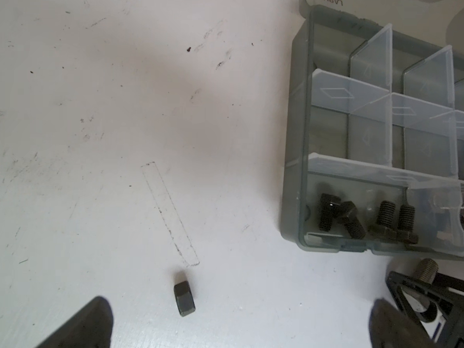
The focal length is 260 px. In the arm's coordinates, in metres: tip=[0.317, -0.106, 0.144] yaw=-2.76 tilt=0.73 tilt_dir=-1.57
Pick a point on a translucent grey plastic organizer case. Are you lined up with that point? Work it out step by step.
Translucent grey plastic organizer case: pixel (412, 86)
Going straight down, the gripper lands at: (192, 262)
Gap right in the image: about 0.239 m
Gap up in the image: about 0.172 m
Image right, in the arm's axes = (cos(yaw), sin(yaw)) = (cos(-2.76), sin(-2.76)) = (-0.928, -0.372)
Image up, in the arm's axes = (-sin(yaw), cos(yaw)) = (0.372, -0.928)
Move = gap right * image right + gap up * image up = 0.239 * (-0.928, -0.372) + 0.172 * (0.372, -0.928) = (-0.158, -0.249) m
New position = tip + move = (0.317, -0.106) + (-0.158, -0.249) = (0.159, -0.355) m
Distance to move = sqrt((-0.158)^2 + (-0.249)^2) = 0.295 m
Lined up (within 0.02 m)? 0.295 >= 0.02, so no
